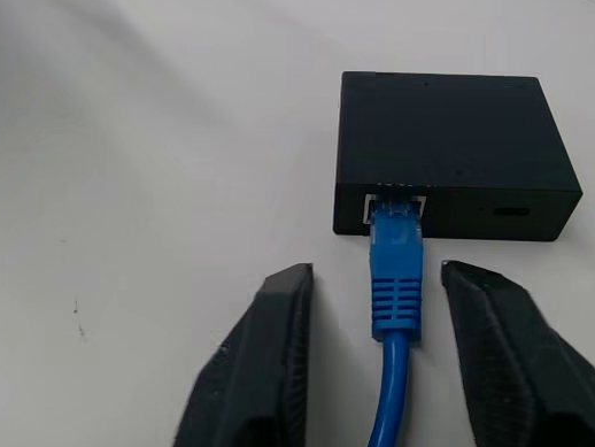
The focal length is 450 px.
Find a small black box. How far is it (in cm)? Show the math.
Location: (470, 145)
Endpoints: (338, 152), (569, 160)
Size in the image = √((569 − 338)² + (160 − 152)²) = 231 px
Physical size ≈ 5.7 cm
Distance = focal length × physical size / size in the image = 450 × 5.7 / 231 = 11.1 cm
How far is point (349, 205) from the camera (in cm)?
10.7
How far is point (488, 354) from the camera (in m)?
0.070
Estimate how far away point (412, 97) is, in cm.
11.4
